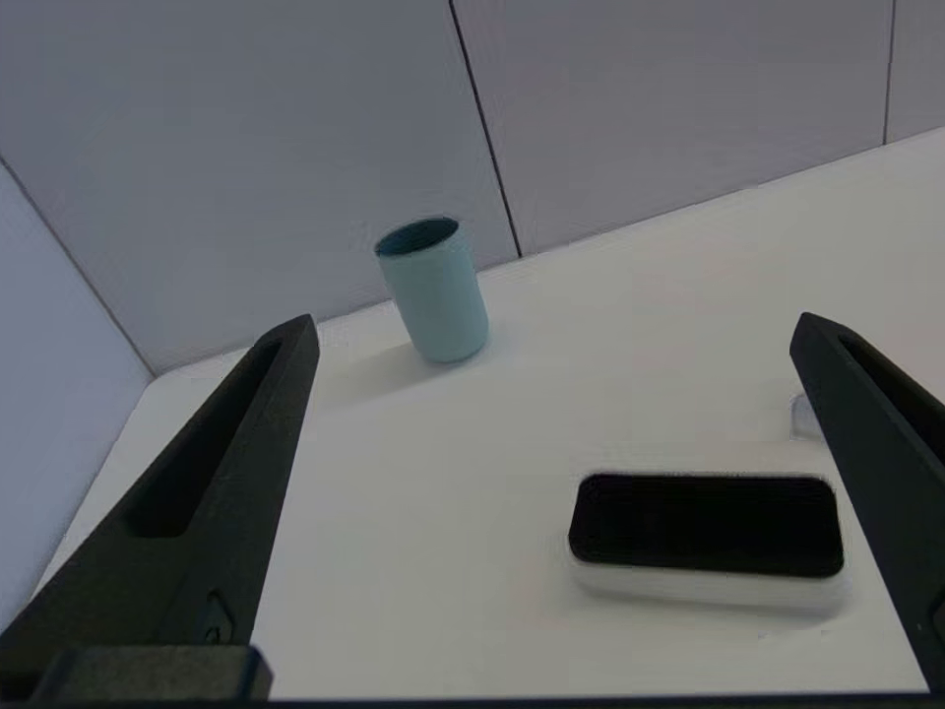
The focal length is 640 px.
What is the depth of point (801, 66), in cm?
61.3
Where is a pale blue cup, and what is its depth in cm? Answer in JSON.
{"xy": [433, 288], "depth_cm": 49.5}
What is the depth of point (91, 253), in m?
0.602
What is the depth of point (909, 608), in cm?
8.6
